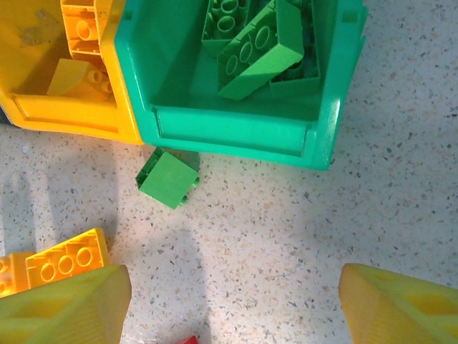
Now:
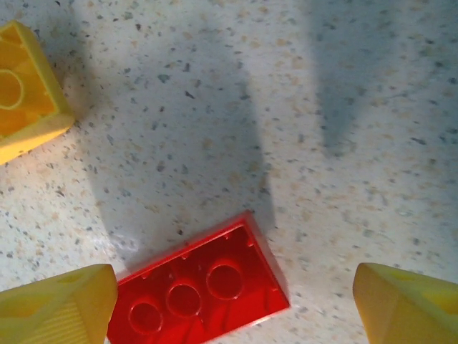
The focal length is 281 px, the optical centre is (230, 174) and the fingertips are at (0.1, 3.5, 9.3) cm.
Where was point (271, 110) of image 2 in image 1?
[212, 276]
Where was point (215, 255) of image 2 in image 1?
out of view
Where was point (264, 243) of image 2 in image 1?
out of view
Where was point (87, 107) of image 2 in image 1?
[120, 262]
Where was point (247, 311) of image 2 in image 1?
out of view
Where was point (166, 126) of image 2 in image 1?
[158, 278]
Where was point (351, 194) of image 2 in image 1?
[254, 333]
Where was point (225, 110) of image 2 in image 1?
[188, 273]
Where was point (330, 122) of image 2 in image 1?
[243, 286]
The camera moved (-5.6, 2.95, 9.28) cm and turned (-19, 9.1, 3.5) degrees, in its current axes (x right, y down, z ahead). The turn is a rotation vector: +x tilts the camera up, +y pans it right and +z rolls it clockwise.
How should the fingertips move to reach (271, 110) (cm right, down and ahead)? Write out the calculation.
Same point in image 1: (212, 276)
Lens distortion: small
Corrected for the turn = (212, 276) rotated by (19, -9.1, -3.5) degrees = (172, 182)
Disparity in x = 172 - 271 = -99 px
Pixels from centre = 172 - 230 = -58 px
Depth = (focal length × move right - pixels from centre × move ahead) / disparity = (281 × (-5.6) - (-58) × 9.28) / (-99) = (-1573.6 - (-538.24)) / (-99) = -1035.36 / (-99) = 10.5 cm
Right of the camera = (x - centre x) × depth / focal length = (271 - 230) × 10.5 / 281 = 1.5 cm
Down from the camera = (y - centre y) × depth / focal length = (110 - 174) × 10.5 / 281 = -2.4 cm
Offset = (right, down, depth) - fingertips = (1.5, -2.4, 10.5) - (0.1, 3.5, 9.3) = (1.4, -5.9, 1.2) cm
Between the fingers? no
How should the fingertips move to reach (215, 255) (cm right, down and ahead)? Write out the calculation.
Same point in image 1: out of view, so can't triangulate
Depth by eye ≈ 9.7 cm
Right of the camera = (x - centre x) × depth / focal length = (215 - 230) × 9.7 / 281 = -0.5 cm
Down from the camera = (y - centre y) × depth / focal length = (255 - 174) × 9.7 / 281 = 2.8 cm
Offset = (right, down, depth) - fingertips = (-0.5, 2.8, 9.7) - (0.1, 3.5, 9.3) = (-0.6, -0.7, 0.4) cm
Between the fingers? maybe
